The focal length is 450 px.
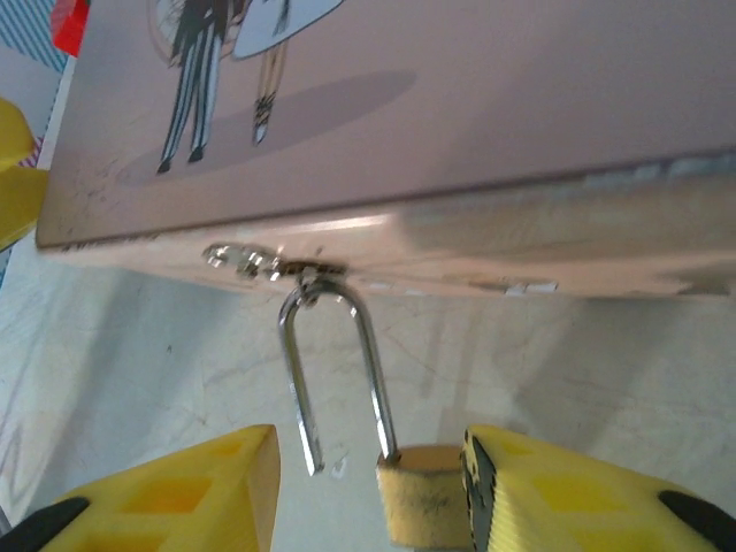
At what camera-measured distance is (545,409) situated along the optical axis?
0.127 metres

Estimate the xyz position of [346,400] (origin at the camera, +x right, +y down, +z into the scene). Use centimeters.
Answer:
(-0.6, 4.6, 17.0)

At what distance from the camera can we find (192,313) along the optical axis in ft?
0.810

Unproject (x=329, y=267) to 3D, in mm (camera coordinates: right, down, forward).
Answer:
(-8, -2, 106)

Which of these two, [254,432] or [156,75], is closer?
[254,432]

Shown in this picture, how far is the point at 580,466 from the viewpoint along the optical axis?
7.1 centimetres

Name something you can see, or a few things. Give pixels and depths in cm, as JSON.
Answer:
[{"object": "pink tin", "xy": [460, 115], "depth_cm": 6.2}]

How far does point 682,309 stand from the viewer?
11.1cm

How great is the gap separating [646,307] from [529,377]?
3.6 centimetres

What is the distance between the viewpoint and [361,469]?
0.160 meters

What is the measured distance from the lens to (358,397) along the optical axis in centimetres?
16.7

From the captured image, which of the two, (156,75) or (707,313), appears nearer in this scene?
(707,313)

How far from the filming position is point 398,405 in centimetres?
15.6

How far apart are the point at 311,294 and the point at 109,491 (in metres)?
0.059

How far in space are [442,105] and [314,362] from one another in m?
0.137

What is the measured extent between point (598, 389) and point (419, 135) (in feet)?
0.301

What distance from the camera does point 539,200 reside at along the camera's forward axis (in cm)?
5.4

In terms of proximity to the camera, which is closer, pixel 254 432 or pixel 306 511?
pixel 254 432
